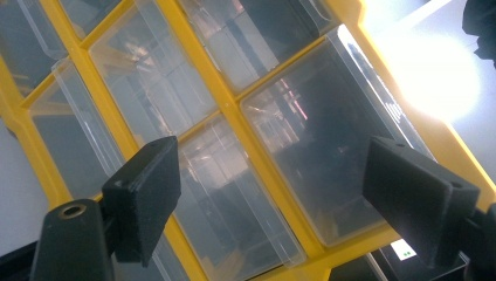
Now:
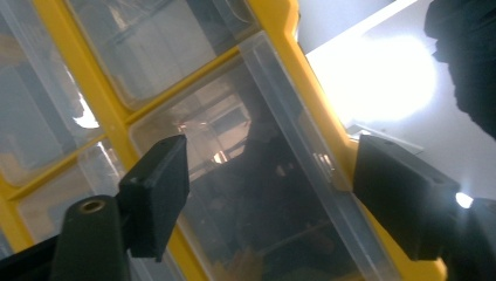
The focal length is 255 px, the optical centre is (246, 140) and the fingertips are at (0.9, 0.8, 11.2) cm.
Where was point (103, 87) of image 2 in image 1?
[219, 77]
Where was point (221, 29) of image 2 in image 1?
[304, 30]
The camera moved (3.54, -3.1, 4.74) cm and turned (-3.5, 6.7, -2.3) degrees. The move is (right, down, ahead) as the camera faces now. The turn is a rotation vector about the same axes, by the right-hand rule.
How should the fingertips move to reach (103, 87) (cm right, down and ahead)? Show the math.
Same point in image 1: (219, 77)
Lens distortion: small
Without the rotation = (219, 77) rotated by (3.5, -6.7, 2.3) degrees = (191, 57)
Parallax in x = 191 - 103 = 88 px
Pixels from centre = 191 - 246 = -55 px
Depth = (focal length * move right - pixels from centre * move ahead) / parallax = (255 * 3.54 - (-55) * 4.74) / 88 = (902.7 - (-260.7)) / 88 = 1163.4 / 88 = 13.2 cm
Right of the camera = (x - centre x) * depth / focal length = (103 - 246) * 13.2 / 255 = -7.4 cm
Down from the camera = (y - centre y) * depth / focal length = (87 - 140) * 13.2 / 255 = -2.7 cm
Offset = (right, down, depth) - fingertips = (-7.4, -2.7, 13.2) - (0.9, 0.8, 11.2) = (-8.3, -3.5, 2.0) cm
Would closing now pinch that exact spot? no
